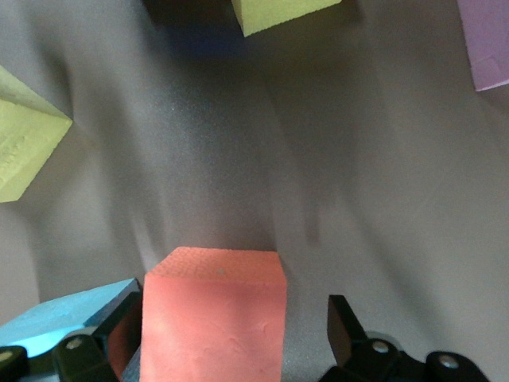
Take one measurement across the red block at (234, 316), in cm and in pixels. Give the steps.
Actual span ≈ 5.9 cm
Opposite edges: (143, 313), (285, 318)
Apparent span = √((285 - 143)² + (318 - 313)²) = 142 px
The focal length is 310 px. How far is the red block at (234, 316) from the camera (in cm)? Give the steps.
Depth = focal length · actual span / apparent span = 310 · 5.9 / 142 = 12.9 cm
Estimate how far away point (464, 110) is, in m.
0.18
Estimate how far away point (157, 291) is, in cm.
12.7
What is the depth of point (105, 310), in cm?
15.2
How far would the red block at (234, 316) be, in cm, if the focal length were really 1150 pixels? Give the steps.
Depth = focal length · actual span / apparent span = 1150 · 5.9 / 142 = 47.8 cm
